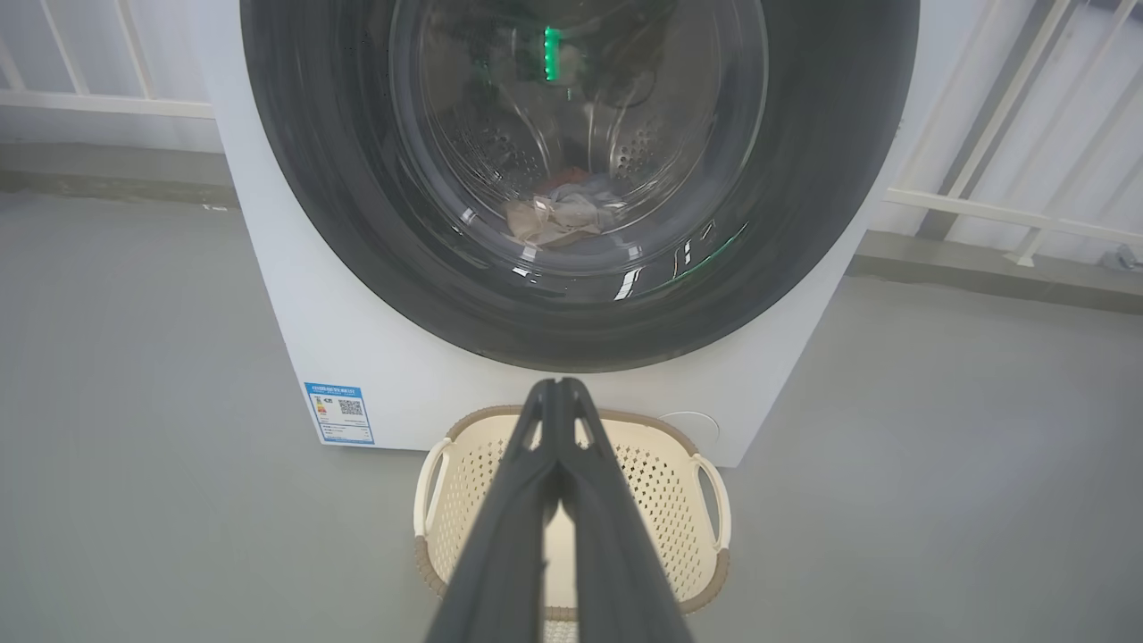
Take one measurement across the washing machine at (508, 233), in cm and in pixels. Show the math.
Physical size ≈ 60.3 cm
Edge pixels: (249, 233), (862, 233)
Size in the image = 862 − 249 = 613 px
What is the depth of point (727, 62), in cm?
33.0
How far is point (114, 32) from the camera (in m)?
0.95
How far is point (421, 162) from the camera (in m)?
0.39
